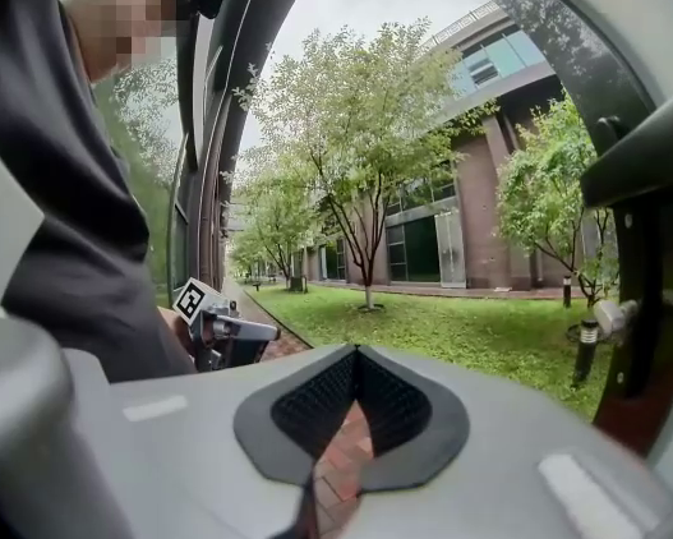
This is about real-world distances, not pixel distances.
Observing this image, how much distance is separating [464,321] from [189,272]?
416.9 centimetres

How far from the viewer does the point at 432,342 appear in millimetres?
2217

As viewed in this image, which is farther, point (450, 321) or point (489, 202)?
point (489, 202)

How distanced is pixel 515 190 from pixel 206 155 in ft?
14.53

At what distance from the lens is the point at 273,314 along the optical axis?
15.204 ft

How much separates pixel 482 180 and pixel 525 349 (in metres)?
5.31

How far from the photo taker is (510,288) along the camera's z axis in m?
4.09

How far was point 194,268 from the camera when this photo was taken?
243.8cm

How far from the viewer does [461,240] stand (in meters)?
5.33

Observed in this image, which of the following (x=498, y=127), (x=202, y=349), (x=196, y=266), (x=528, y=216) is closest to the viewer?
(x=202, y=349)

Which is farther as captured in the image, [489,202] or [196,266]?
[489,202]

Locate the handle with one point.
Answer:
(659,144)

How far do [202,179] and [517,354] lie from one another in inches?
179.31

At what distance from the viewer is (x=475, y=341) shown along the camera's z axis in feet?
6.37

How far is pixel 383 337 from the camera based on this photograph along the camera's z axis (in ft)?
8.79

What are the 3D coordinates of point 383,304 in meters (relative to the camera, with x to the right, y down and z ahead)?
(1.162, 0.885, 4.680)

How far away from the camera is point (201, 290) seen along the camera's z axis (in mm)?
300

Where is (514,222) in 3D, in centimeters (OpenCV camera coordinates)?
(211.7, -53.2, 171.9)
